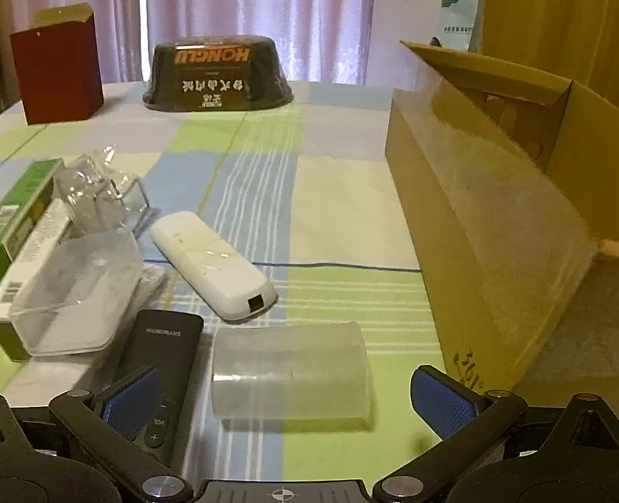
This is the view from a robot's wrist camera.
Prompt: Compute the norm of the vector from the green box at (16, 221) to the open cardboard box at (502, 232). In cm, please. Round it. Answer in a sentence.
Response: Going straight from the green box at (16, 221) to the open cardboard box at (502, 232) covers 28 centimetres.

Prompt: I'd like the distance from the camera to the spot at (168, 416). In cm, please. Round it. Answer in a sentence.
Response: The spot at (168, 416) lies at roughly 17 centimetres from the camera.

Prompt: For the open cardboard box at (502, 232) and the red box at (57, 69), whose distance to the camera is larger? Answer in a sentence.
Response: As for the open cardboard box at (502, 232) and the red box at (57, 69), the farther away is the red box.

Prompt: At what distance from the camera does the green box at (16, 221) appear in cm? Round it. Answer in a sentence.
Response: Looking through the camera, the green box at (16, 221) is about 22 centimetres away.

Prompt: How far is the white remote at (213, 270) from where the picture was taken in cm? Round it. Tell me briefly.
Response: The depth of the white remote at (213, 270) is 25 centimetres.

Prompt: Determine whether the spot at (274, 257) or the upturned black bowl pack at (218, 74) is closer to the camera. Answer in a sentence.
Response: For the spot at (274, 257) versus the upturned black bowl pack at (218, 74), closer to the camera is the spot at (274, 257).

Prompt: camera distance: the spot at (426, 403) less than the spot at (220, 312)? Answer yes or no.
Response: Yes

